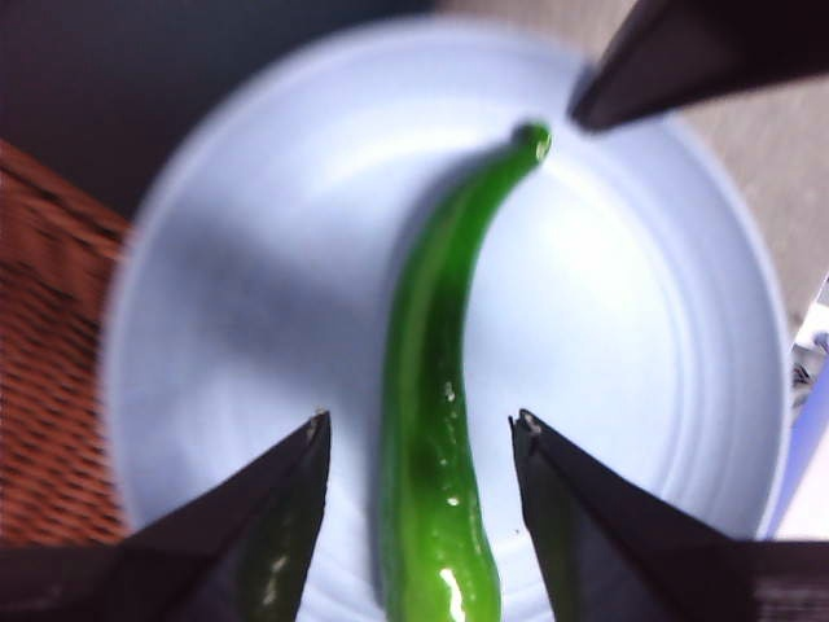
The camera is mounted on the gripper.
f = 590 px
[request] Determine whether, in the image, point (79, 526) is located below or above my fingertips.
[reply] below
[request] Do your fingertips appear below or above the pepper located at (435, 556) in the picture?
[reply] above
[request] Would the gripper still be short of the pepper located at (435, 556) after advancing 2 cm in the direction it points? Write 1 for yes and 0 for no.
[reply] 1
